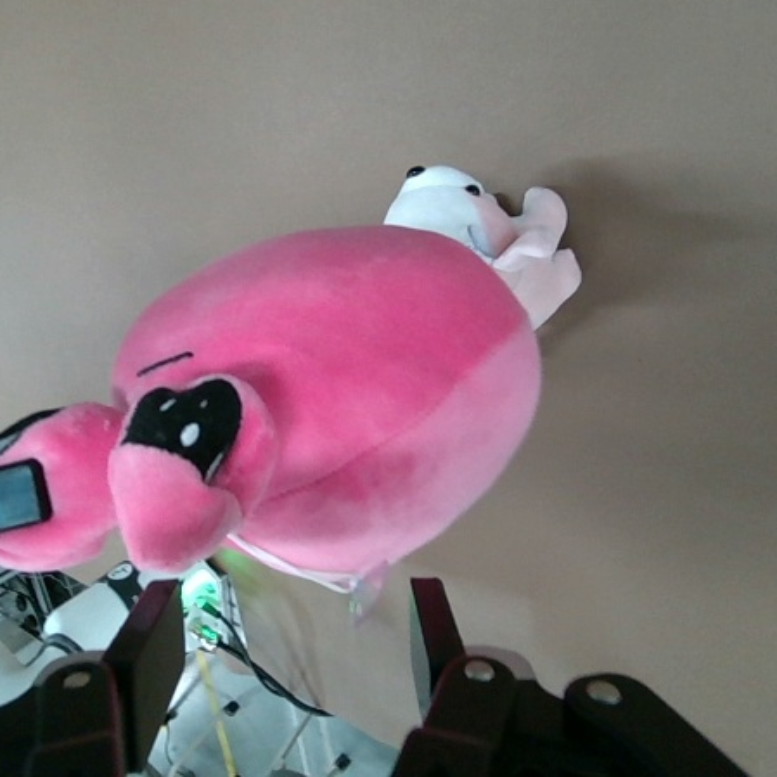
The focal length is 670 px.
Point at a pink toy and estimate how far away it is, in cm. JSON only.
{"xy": [324, 395], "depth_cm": 19.1}
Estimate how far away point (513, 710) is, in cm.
10.6
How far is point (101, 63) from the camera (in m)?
0.840
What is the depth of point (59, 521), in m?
0.198
